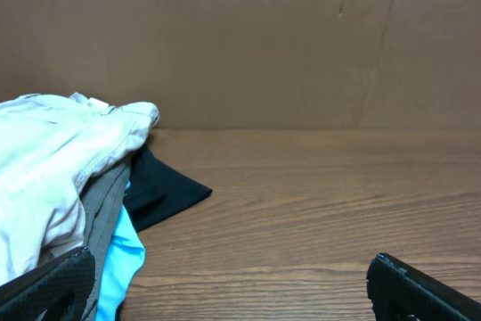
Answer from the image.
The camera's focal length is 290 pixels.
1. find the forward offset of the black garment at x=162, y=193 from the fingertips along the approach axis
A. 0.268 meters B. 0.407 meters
A
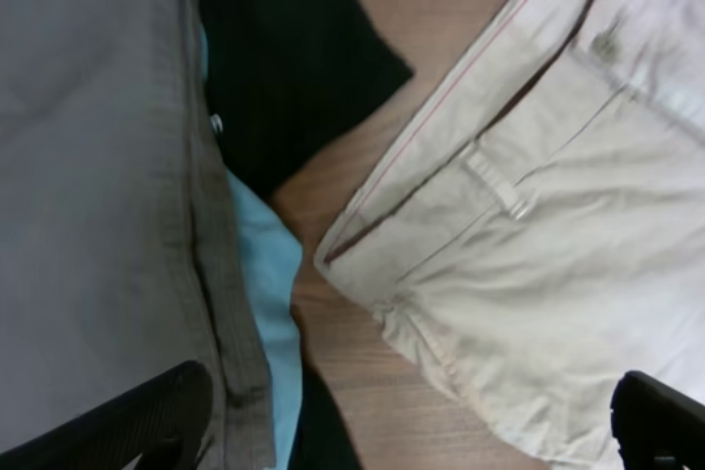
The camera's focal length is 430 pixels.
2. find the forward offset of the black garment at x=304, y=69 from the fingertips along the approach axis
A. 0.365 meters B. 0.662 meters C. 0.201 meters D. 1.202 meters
C
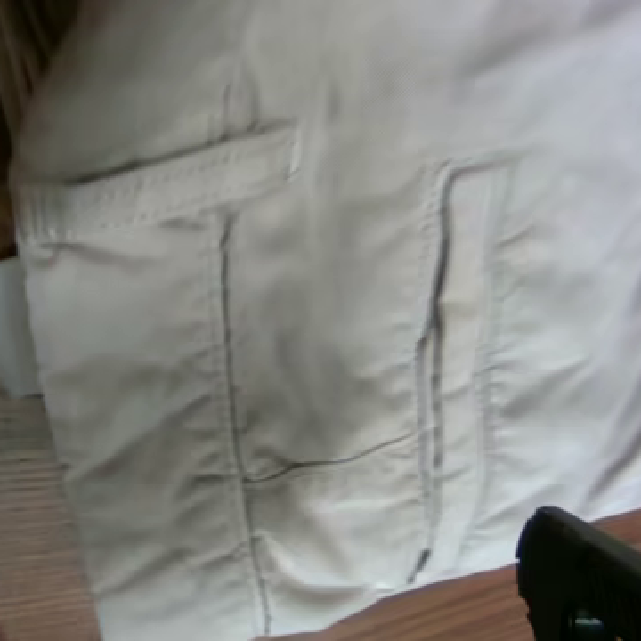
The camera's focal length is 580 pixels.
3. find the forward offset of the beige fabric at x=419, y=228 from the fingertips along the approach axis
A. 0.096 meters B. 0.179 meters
A
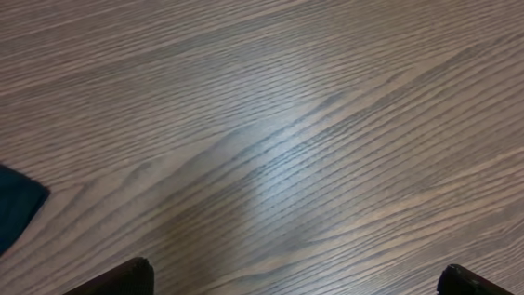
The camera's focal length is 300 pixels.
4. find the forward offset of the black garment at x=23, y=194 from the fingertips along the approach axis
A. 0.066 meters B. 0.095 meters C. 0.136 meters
C
